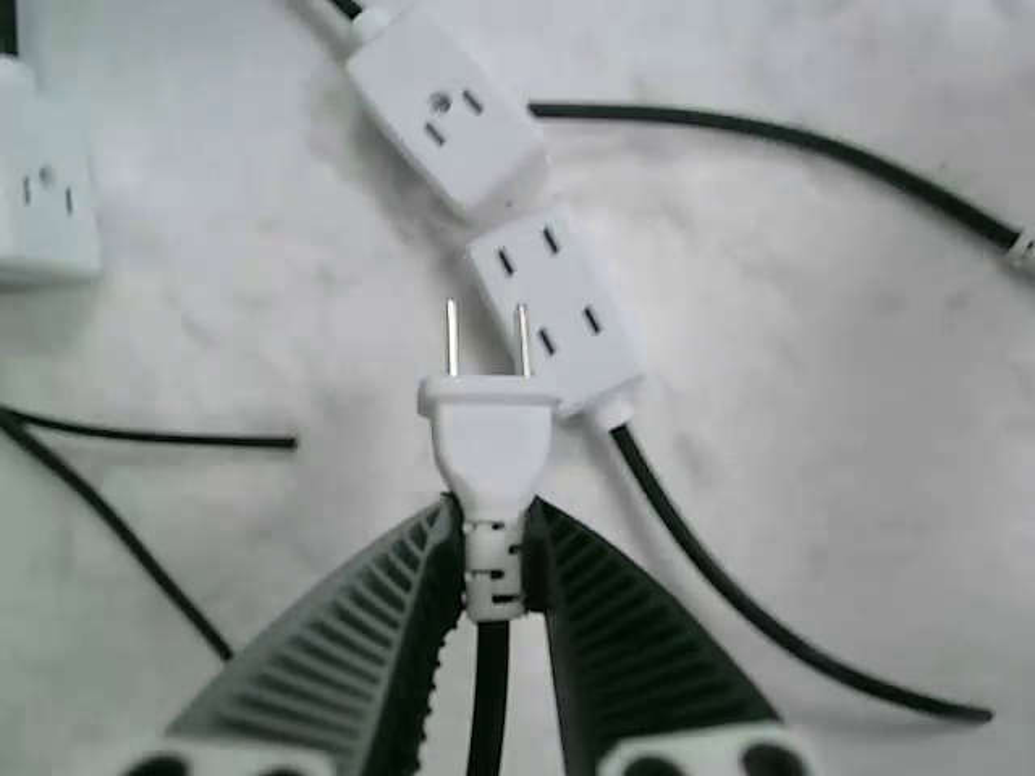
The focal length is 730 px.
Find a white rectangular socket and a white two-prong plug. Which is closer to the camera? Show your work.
White rectangular socket: at (476, 144), depth: about 17.7 cm
White two-prong plug: at (490, 419), depth: about 12.7 cm
Compare the depths: 12.7 < 17.7
Answer: white two-prong plug
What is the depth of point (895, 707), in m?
0.187
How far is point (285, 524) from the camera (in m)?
0.196
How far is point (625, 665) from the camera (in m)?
0.091
